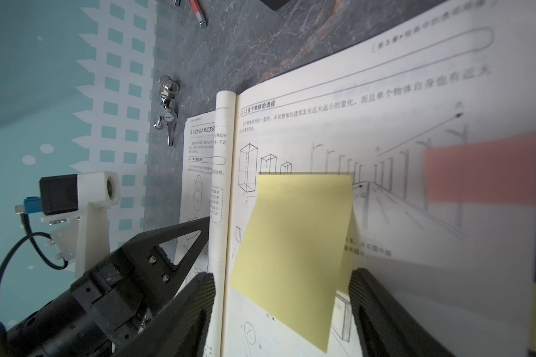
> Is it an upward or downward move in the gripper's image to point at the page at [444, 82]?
Up.
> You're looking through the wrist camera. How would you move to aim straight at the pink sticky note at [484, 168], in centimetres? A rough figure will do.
Right: 7 cm, up: 6 cm.
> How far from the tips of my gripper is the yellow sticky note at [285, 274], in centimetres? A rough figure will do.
3 cm.
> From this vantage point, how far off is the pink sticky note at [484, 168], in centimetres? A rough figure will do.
7 cm.
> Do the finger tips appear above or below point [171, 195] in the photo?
Below.
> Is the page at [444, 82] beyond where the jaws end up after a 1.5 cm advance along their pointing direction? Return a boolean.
True
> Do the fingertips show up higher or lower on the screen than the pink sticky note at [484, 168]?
Lower.
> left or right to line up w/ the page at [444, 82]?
Right.
